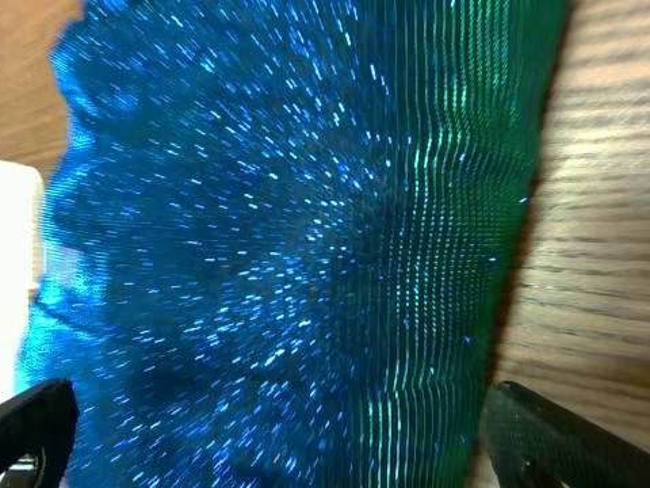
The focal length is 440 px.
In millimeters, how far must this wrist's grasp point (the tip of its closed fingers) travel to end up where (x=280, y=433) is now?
12

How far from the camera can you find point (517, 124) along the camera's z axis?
0.099 m

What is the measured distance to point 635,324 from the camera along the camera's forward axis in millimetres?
109

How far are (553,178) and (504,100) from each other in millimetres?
31

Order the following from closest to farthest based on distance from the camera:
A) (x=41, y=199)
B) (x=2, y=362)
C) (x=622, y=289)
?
(x=622, y=289) < (x=41, y=199) < (x=2, y=362)

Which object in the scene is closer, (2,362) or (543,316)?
(543,316)

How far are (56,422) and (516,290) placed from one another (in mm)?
114

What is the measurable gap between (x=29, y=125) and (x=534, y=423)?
11.98 inches

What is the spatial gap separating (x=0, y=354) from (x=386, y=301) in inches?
11.72

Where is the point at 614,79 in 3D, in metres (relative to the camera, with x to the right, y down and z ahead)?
(0.068, -0.039, 0.110)

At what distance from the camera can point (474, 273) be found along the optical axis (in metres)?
0.101

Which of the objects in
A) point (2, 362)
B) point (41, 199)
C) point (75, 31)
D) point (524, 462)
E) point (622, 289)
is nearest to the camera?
point (524, 462)

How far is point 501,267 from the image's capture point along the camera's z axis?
0.108m

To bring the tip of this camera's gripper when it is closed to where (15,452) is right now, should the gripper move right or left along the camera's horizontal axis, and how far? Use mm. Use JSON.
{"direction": "left", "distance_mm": 42}

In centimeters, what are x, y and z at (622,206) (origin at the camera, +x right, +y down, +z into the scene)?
(6.9, -0.9, 11.0)

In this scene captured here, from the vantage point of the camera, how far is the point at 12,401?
73 mm

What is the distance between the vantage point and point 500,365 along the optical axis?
12.4 cm

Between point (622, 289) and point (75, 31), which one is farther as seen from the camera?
point (75, 31)

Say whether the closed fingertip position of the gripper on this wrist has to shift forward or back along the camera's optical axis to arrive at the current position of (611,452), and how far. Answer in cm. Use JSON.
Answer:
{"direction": "back", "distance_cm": 2.7}

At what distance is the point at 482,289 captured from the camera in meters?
0.103

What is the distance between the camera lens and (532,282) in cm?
11.9

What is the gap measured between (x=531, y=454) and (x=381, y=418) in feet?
0.096

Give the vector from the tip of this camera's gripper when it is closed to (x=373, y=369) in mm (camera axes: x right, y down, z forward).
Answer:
(21, -7, 5)

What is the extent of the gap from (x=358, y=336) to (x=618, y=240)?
0.066 metres

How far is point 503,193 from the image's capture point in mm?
101

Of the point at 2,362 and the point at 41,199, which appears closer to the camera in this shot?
the point at 41,199

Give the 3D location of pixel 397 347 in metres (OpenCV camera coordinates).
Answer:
(0.016, 0.023, 0.099)
